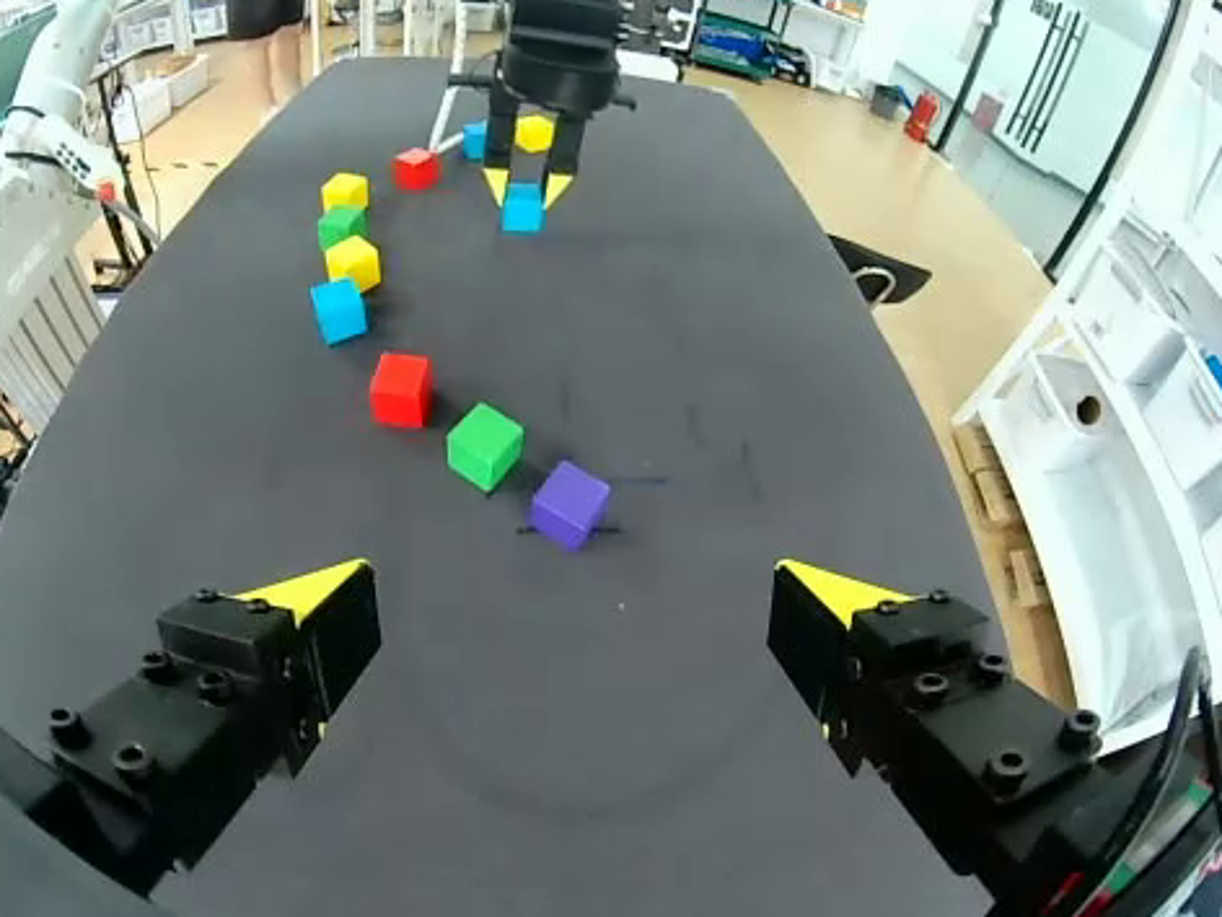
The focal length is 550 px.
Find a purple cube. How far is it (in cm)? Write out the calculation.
Location: (565, 503)
Edge pixels: (550, 536), (589, 472)
Span in pixels = √((589 - 550)² + (536 - 472)²) = 75 px
Actual span ≈ 3.9 cm
Depth = focal length × actual span / span in pixels = 550 × 3.9 / 75 = 28.6 cm
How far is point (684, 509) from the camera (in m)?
0.30
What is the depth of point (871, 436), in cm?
36.0
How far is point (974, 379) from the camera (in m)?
1.66
